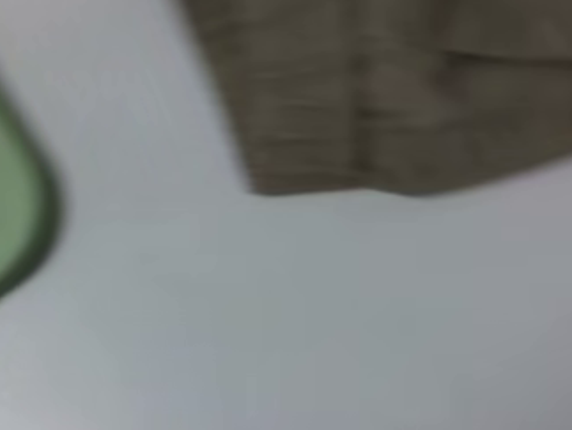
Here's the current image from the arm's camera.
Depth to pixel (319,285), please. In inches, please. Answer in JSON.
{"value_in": 15.6}
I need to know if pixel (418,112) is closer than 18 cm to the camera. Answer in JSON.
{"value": false}
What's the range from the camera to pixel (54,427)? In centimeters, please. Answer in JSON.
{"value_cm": 39.1}
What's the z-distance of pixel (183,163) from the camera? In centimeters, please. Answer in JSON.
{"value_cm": 41.2}
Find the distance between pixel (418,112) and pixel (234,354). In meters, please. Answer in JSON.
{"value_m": 0.112}
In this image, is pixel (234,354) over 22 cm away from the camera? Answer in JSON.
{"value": true}
